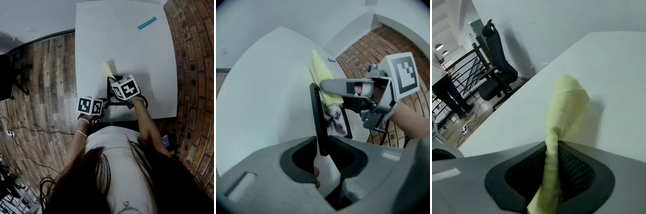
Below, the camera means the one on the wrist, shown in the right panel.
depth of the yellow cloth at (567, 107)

11.4 cm

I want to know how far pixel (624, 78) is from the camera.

14.5 cm

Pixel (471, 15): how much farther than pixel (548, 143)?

193.8 cm

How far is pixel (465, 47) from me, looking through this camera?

319.9 cm

